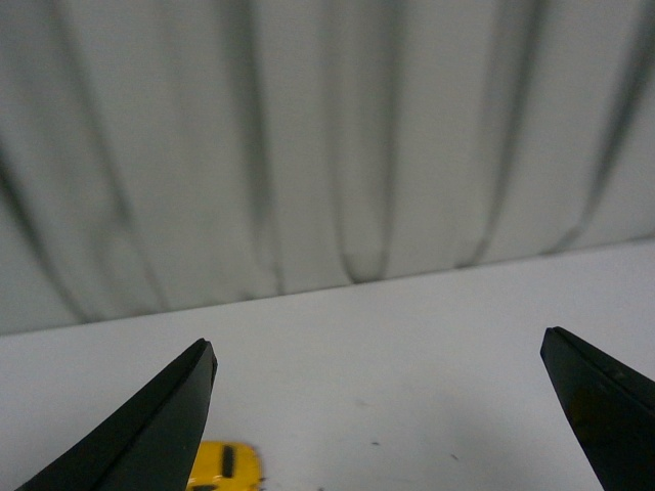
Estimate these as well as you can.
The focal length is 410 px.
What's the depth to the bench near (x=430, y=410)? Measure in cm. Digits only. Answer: 36.9
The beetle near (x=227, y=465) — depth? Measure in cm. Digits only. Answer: 32.8
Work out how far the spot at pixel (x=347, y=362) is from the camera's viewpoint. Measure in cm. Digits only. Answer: 42.0
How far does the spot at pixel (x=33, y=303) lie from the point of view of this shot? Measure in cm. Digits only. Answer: 45.5
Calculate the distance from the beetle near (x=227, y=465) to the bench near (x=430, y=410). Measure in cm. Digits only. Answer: 18.1
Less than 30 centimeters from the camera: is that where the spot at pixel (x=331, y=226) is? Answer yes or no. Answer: no
